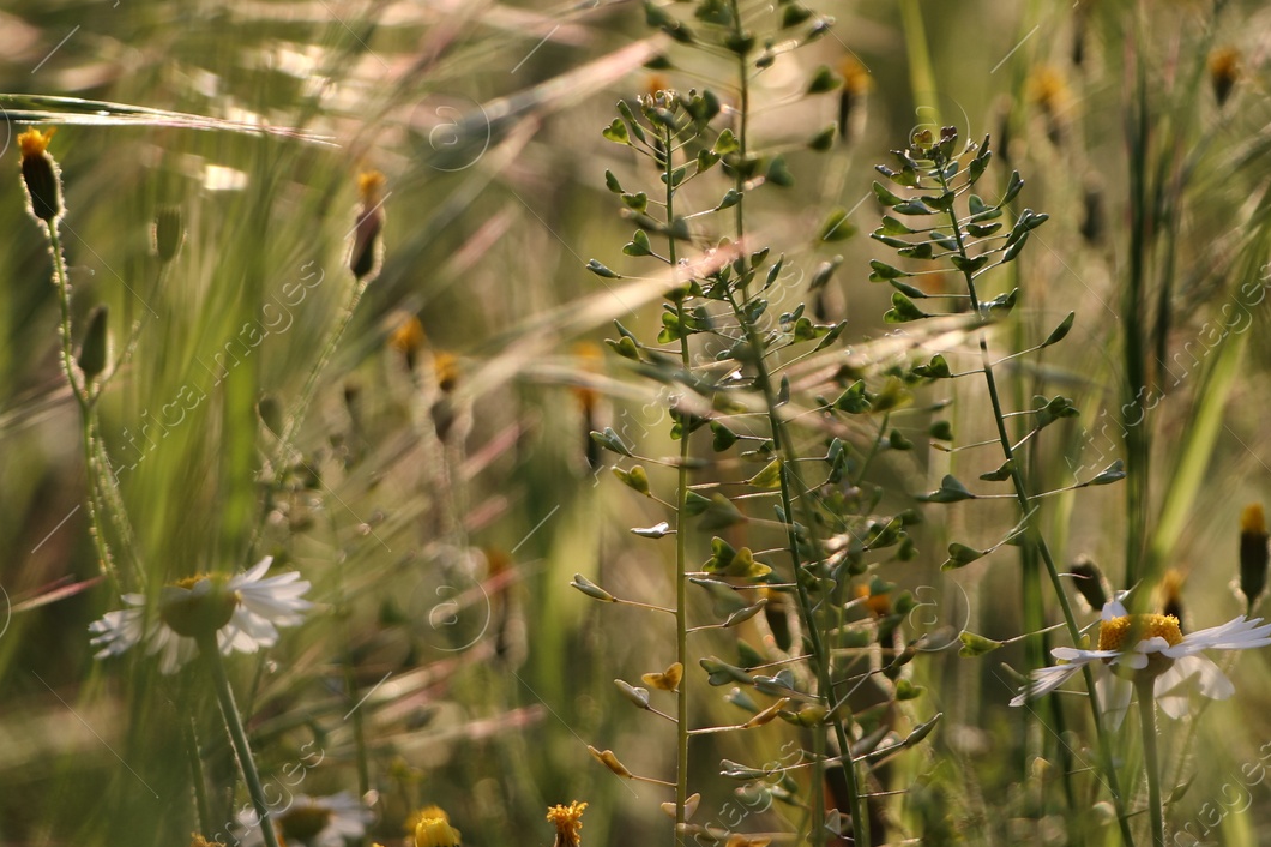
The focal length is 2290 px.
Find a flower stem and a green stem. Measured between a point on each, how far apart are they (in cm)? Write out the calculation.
Flower stem: pixel (80, 402), depth ≈ 28.8 cm
Green stem: pixel (1041, 547), depth ≈ 28.4 cm
Gap across the image ≈ 12.2 cm
Depth gap = 28.8 - 28.4 = 0.4 cm
Total distance = sqrt(gap across the image^2 + depth gap^2) = sqrt(12.2^2 + 0.4^2) = 12.2 cm
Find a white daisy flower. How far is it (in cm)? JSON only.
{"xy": [1152, 659], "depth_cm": 27.9}
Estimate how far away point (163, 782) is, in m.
0.263
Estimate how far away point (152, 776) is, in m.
0.264
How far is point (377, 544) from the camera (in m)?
0.368
